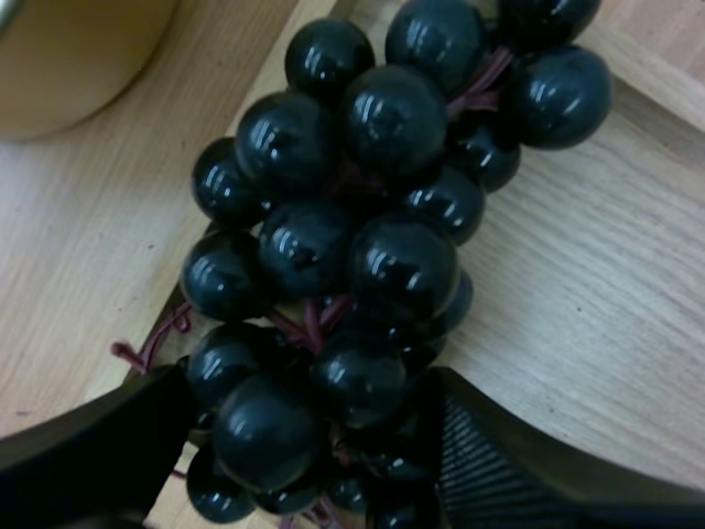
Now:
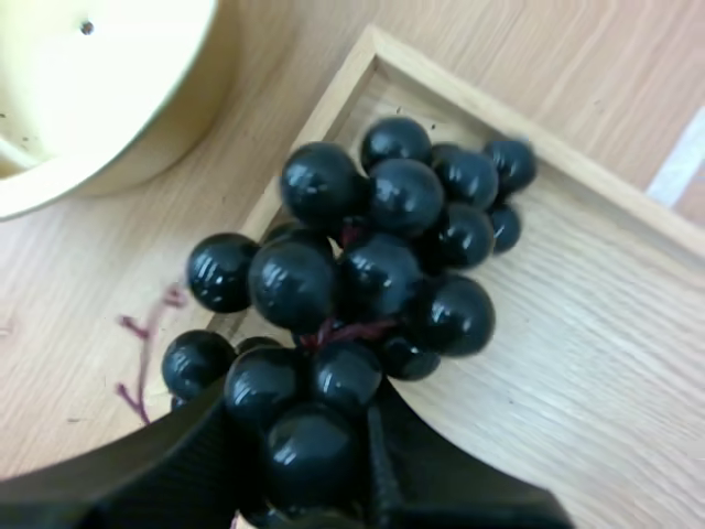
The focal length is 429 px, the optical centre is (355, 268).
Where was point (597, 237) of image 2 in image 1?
[690, 198]
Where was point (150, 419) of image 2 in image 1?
hidden
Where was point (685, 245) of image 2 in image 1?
out of view
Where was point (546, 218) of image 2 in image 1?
[619, 171]
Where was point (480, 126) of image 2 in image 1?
hidden
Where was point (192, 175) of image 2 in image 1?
[142, 113]
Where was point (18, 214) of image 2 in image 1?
out of view
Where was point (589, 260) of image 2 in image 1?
[675, 230]
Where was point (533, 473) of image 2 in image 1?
hidden
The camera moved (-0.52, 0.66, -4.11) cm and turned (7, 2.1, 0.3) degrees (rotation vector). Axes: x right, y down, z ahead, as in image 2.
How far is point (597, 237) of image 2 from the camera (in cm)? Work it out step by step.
Match in image 1: (690, 198)
Lens distortion: small
With the camera's turn undone = (690, 198) rotated by (-7, -2.1, -0.3) degrees = (661, 251)
Parallax in x = 661 - 597 = 64 px
Pixels from centre = 661 - 355 = 306 px
Depth = (focal length * move right - pixels from centre * move ahead) / parallax = (429 * (-0.52) - 306 * (-4.11)) / 64 = (-223.08 - (-1257.66)) / 64 = 1034.58 / 64 = 16.2 cm
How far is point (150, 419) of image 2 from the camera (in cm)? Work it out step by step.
Match in image 1: hidden, so can't triangulate
Depth: about 18.5 cm
